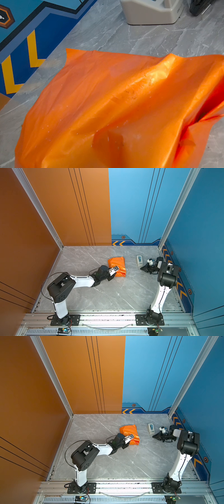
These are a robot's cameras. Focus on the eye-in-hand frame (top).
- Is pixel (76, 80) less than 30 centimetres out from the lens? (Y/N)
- Y
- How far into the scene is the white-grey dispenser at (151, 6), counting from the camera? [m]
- Looks like 0.271 metres.
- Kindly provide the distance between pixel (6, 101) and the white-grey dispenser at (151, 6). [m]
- Approximately 0.408 metres.
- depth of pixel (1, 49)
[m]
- Estimated at 0.402 metres.
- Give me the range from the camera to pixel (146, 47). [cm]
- 26.7 centimetres, roughly.
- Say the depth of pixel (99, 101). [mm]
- 125 millimetres, roughly.
